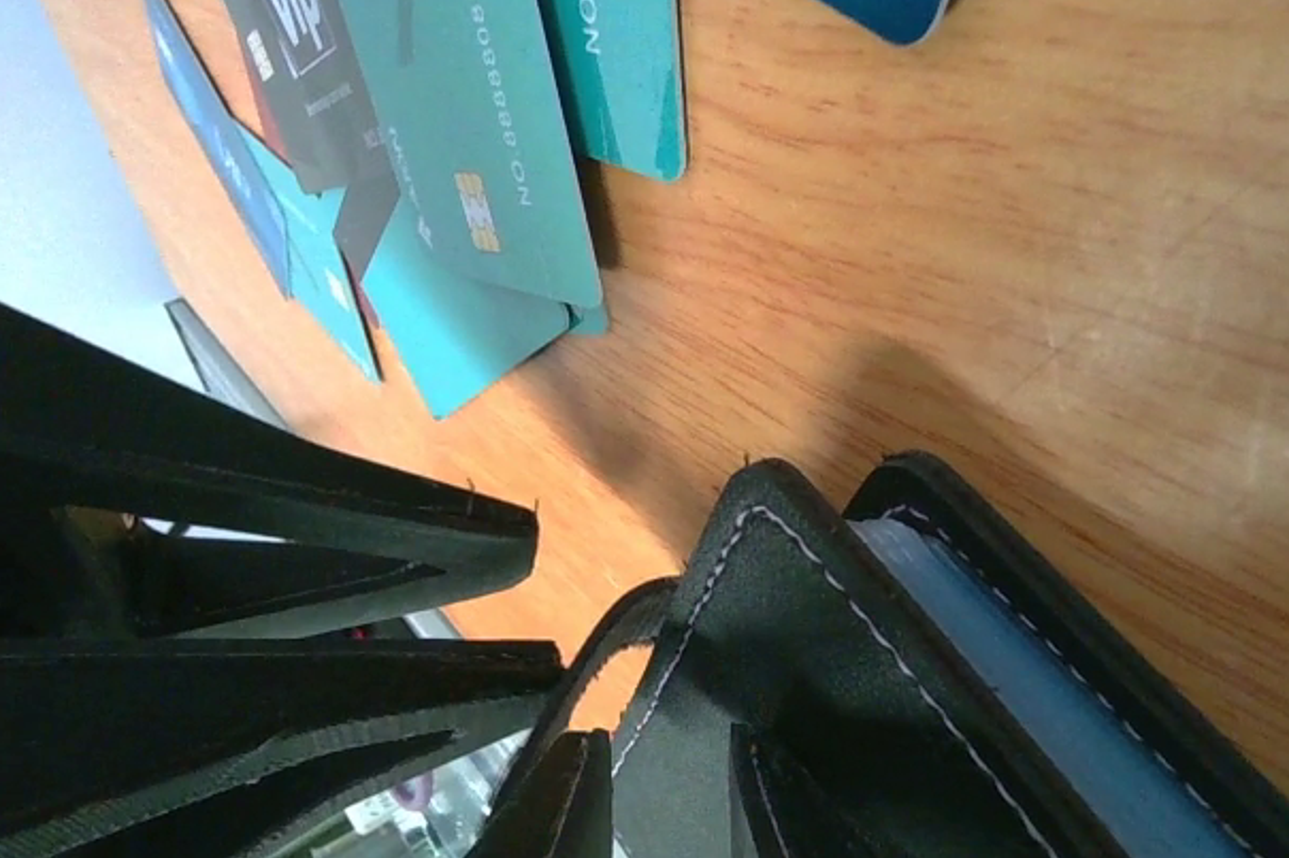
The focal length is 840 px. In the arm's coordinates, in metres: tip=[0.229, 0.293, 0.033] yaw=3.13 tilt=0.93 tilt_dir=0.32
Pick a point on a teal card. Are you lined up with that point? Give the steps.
Teal card: pixel (612, 20)
Going straight down, the gripper lands at: (716, 741)
Gap right in the image ≈ -0.035 m
Gap up in the image ≈ 0.069 m
Image right, in the arm's axes = (cos(yaw), sin(yaw)) = (cos(3.13), sin(3.13)) = (-1.000, 0.012)
Image up, in the arm's axes = (-sin(yaw), cos(yaw)) = (-0.012, -1.000)
Move = gap right · image right + gap up · image up = -0.035 · (-1.000, 0.012) + 0.069 · (-0.012, -1.000) = (0.034, -0.069) m
Goal = tip + move = (0.229, 0.293) + (0.034, -0.069) = (0.263, 0.224) m
Length of the move = √(0.034² + (-0.069)²) = 0.077 m
Lined up (within 0.02 m)? 0.077 ≥ 0.02, so no
